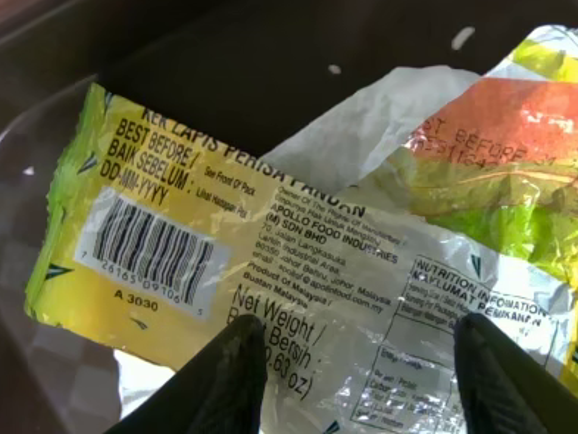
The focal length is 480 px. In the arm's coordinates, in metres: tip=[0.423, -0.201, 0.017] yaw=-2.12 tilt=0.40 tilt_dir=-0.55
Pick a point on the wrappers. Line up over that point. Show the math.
Wrappers: at (372, 243)
Spot straight below the gripper: (356, 338)
Offset right in the image ≈ 0.002 m
Offset up in the image ≈ 0.021 m
Image right, in the arm's axes = (cos(yaw), sin(yaw)) = (cos(-2.12), sin(-2.12)) = (-0.522, -0.853)
Image up, in the arm's axes = (-sin(yaw), cos(yaw)) = (0.853, -0.522)
Move = offset right × image right + offset up × image up = 0.002 × (-0.522, -0.853) + 0.021 × (0.853, -0.522) = (0.017, -0.013) m
Goal = tip + move = (0.423, -0.201) + (0.017, -0.013) = (0.440, -0.214) m
Distance to move = √(0.017² + (-0.013)²) = 0.021 m
Lined up before moving (within 0.02 m)? 0.021 ≥ 0.02, so no
